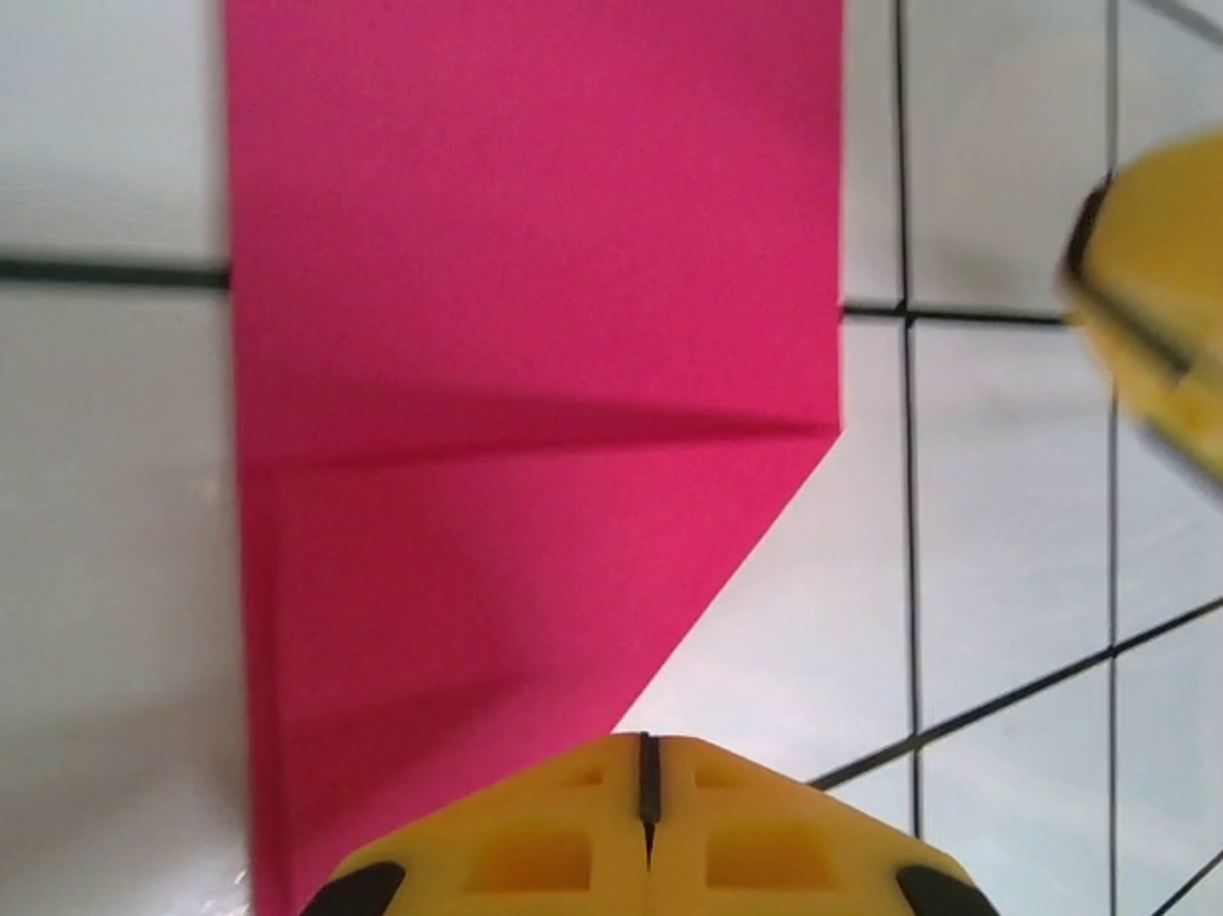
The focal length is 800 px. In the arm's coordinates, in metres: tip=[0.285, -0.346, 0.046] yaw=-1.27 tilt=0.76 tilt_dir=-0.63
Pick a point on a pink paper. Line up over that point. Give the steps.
Pink paper: pixel (537, 225)
Going straight down, the gripper lands at: (501, 698)
Gap right in the picture: about 0.006 m
Gap up in the picture: about 0.074 m
Picture right, in the arm's axes = (cos(yaw), sin(yaw)) = (cos(-1.27), sin(-1.27)) = (0.296, -0.955)
Picture up, in the arm's axes = (-sin(yaw), cos(yaw)) = (0.955, 0.296)
Move = gap right * picture right + gap up * picture up = 0.006 * (0.296, -0.955) + 0.074 * (0.955, 0.296) = (0.072, 0.016) m
Target = tip + move = (0.285, -0.346) + (0.072, 0.016) = (0.357, -0.330) m
Distance to move = sqrt(0.072^2 + 0.016^2) = 0.074 m
Lined up before moving (within 0.02 m)? 0.074 >= 0.02, so no
